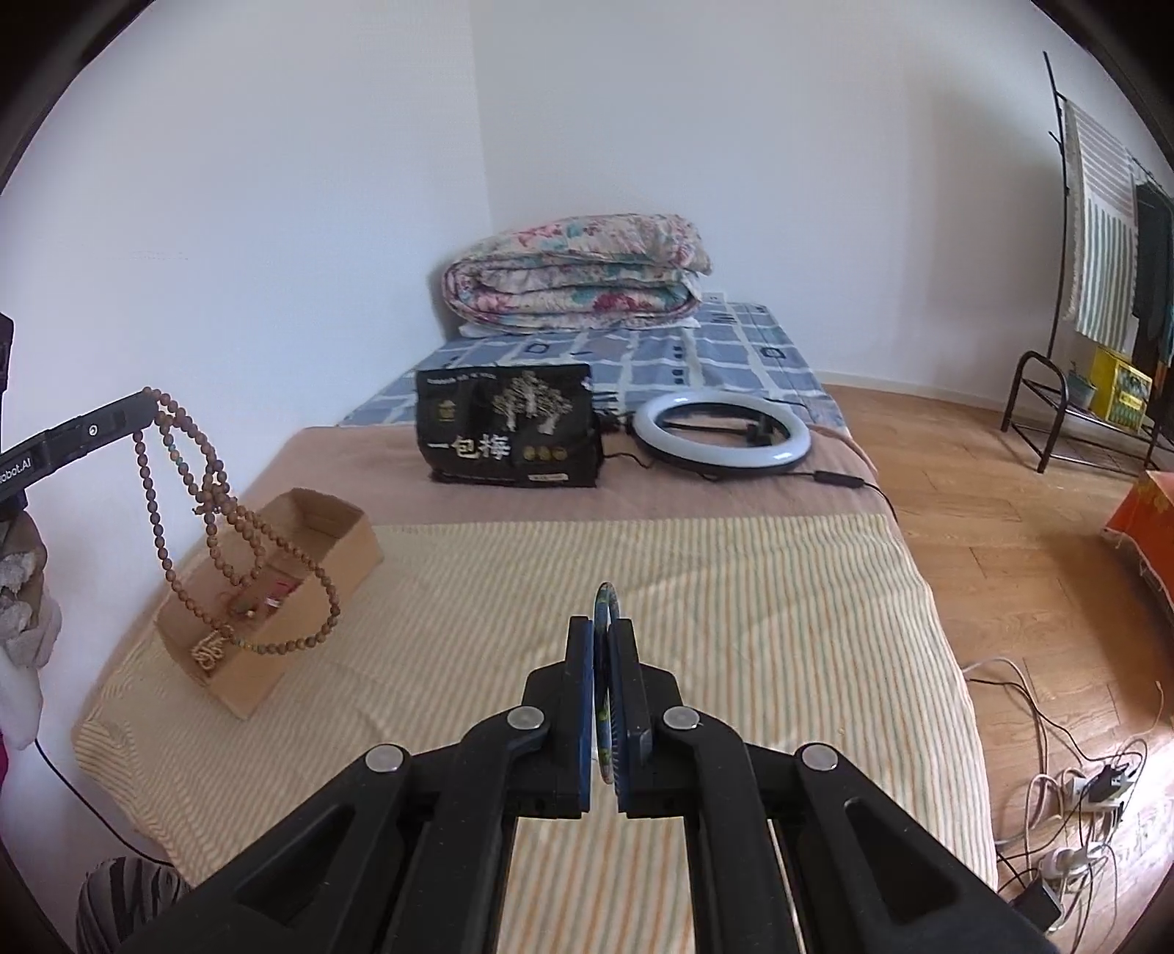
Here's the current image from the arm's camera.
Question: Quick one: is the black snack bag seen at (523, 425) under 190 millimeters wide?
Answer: Yes.

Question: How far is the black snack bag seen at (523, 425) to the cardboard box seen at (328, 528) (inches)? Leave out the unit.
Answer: 10.9

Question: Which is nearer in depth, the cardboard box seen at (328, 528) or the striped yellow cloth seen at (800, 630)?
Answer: striped yellow cloth

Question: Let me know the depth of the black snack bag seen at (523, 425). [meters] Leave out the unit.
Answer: 0.532

